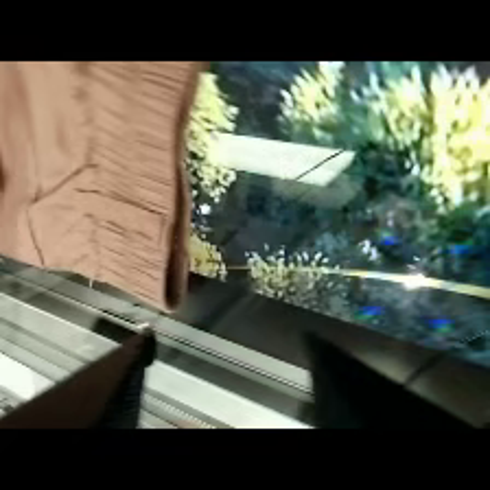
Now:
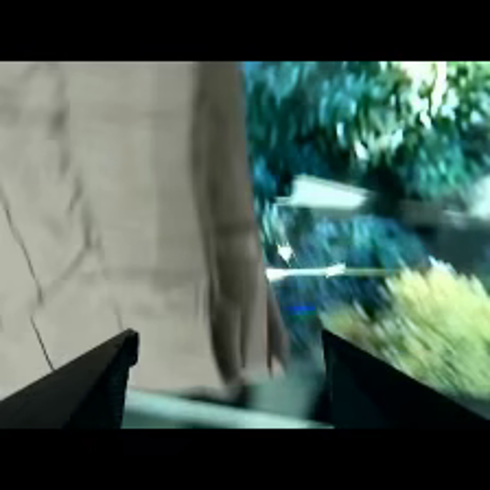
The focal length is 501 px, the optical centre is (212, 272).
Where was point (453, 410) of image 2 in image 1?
on the gripper
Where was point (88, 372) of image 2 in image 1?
on the gripper
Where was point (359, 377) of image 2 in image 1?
on the gripper
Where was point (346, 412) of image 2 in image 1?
on the gripper
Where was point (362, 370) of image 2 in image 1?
on the gripper
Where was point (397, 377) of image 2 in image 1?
on the gripper
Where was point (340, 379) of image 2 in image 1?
on the gripper
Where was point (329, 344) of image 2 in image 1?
on the gripper
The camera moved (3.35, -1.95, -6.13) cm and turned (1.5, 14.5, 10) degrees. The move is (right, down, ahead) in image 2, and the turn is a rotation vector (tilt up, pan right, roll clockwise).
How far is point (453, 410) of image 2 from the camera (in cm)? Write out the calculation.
Same point in image 1: it moves with the camera, so can't triangulate
Depth ~ 13.3 cm
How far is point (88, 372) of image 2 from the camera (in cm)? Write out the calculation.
Same point in image 1: it moves with the camera, so can't triangulate
Depth ~ 15.4 cm
